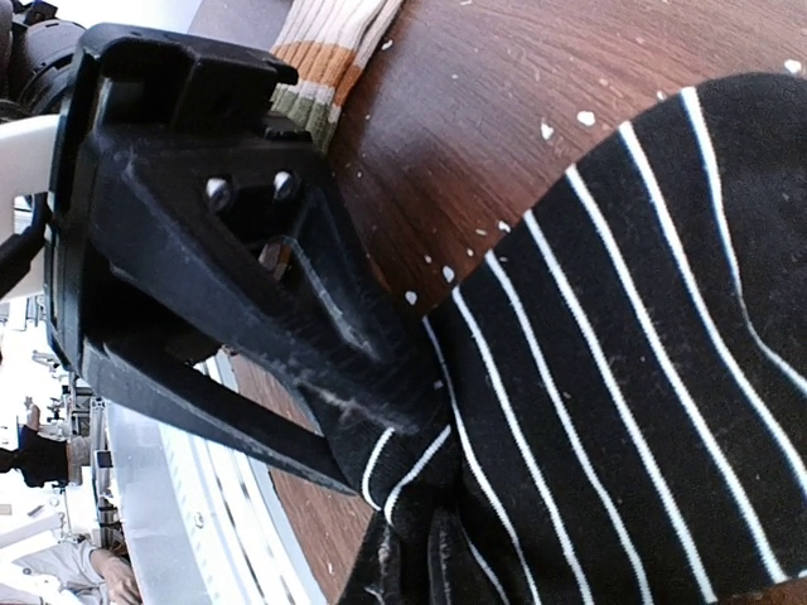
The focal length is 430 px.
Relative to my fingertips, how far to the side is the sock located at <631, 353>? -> About 3.6 centimetres right, I think.
